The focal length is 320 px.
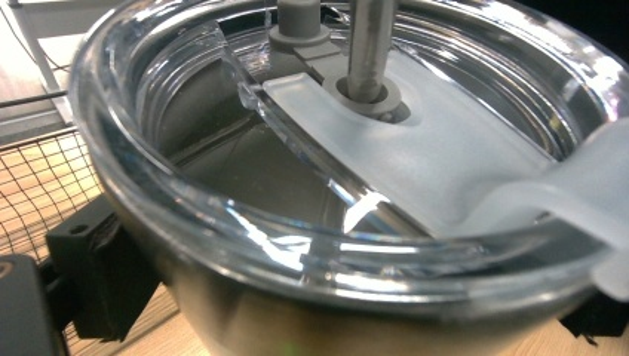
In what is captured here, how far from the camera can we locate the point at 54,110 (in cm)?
139.2

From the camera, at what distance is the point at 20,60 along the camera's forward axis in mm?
1625

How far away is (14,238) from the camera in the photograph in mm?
298

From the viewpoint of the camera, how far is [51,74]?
141.0cm

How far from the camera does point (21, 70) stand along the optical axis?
1561mm

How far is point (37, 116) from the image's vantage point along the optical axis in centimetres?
135.2
